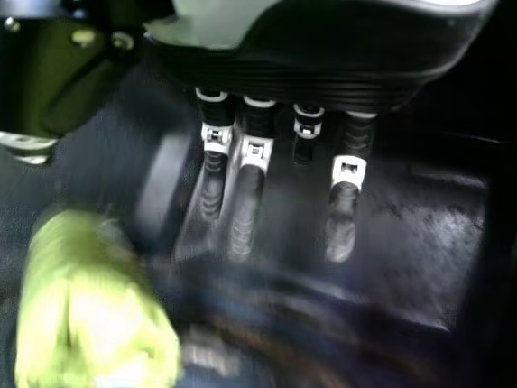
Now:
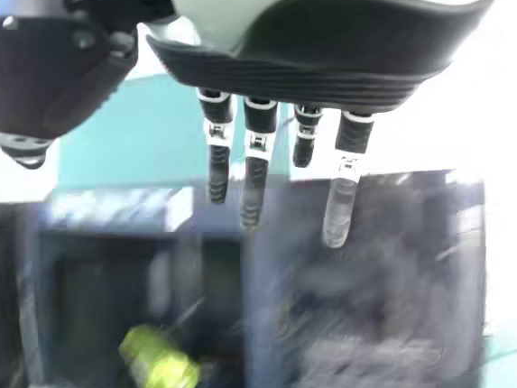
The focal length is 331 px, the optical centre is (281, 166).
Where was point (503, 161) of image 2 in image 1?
out of view
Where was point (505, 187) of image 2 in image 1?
out of view
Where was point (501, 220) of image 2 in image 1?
out of view
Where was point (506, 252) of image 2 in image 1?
out of view
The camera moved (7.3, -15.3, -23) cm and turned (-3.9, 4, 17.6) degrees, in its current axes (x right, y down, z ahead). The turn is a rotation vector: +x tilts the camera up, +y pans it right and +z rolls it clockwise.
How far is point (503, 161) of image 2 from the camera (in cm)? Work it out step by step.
Same point in image 1: out of view, so can't triangulate
Estimated depth ≈ 50.8 cm
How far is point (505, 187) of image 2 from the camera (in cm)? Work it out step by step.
Same point in image 1: out of view, so can't triangulate
Estimated depth ≈ 50.2 cm
